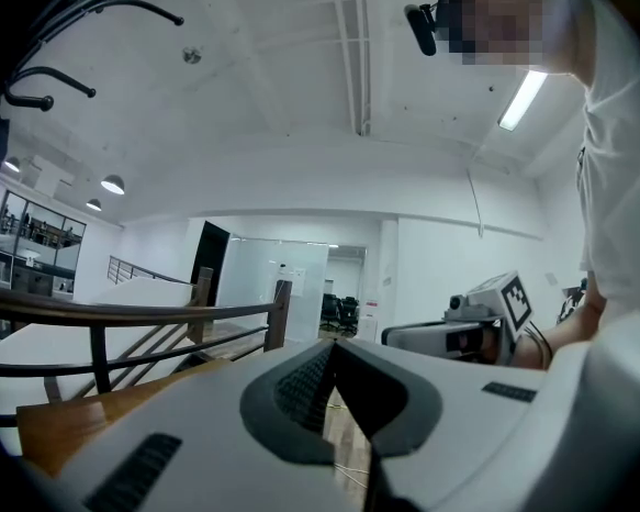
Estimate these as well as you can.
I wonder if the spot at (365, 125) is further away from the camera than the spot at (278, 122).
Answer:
no
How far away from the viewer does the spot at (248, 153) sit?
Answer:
2.42 m
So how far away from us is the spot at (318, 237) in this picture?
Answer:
4.00 m
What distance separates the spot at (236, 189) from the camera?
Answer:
2.30 m
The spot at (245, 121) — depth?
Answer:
2.21 m
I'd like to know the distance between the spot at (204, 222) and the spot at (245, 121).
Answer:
2.27 m
